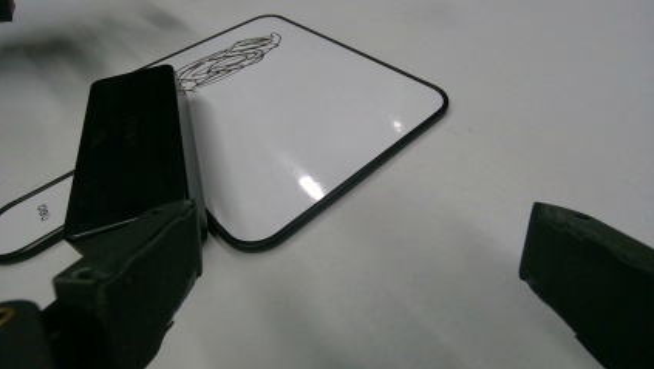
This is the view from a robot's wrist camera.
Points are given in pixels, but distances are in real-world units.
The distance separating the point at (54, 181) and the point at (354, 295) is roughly 7.3 inches.
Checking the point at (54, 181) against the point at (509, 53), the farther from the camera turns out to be the point at (509, 53).
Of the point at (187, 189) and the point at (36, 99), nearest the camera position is the point at (187, 189).
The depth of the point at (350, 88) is 9.0 inches.
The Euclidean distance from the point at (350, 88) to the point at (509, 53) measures 4.9 inches.
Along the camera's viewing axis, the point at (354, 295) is 5.5 inches out.
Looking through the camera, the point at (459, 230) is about 6.1 inches away.
